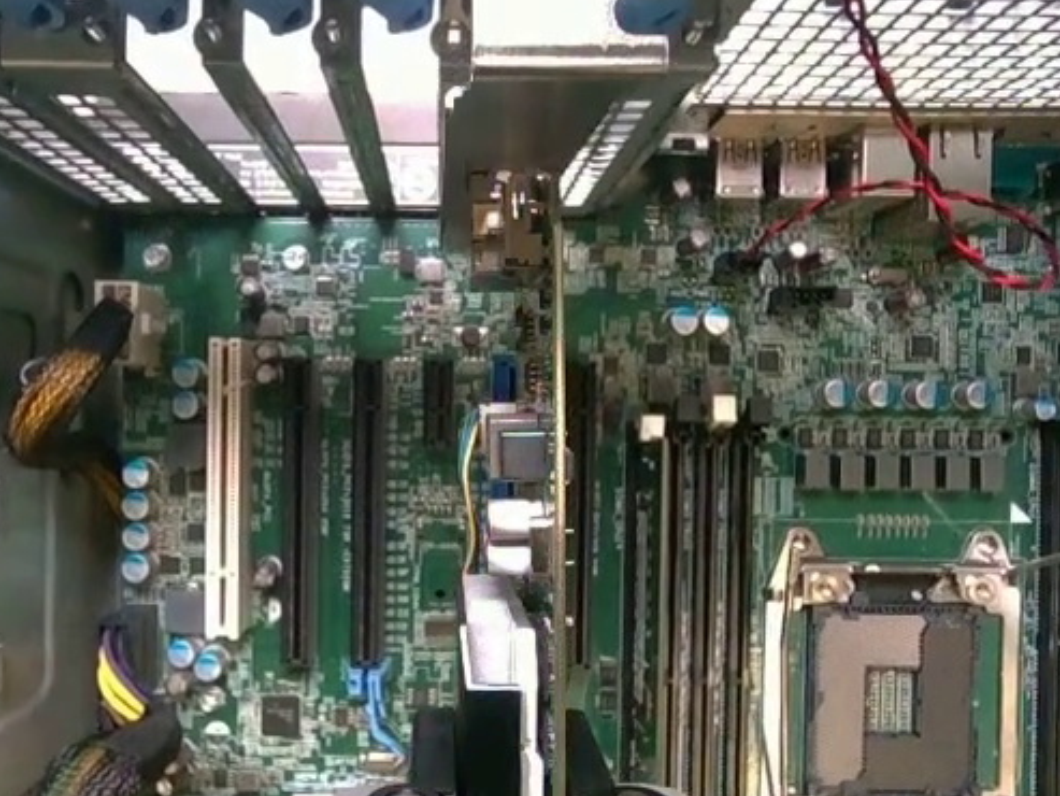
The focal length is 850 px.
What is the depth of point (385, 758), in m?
0.252
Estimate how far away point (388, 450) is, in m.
0.254
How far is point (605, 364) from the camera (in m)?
0.253
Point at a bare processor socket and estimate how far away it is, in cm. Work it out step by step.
Location: (889, 678)
Edge pixels: (762, 685), (1018, 685)
Apparent size = 1018 - 762 = 256 px
Physical size ~ 7.6 cm
Depth = focal length * physical size / apparent size = 850 * 7.6 / 256 = 25.2 cm
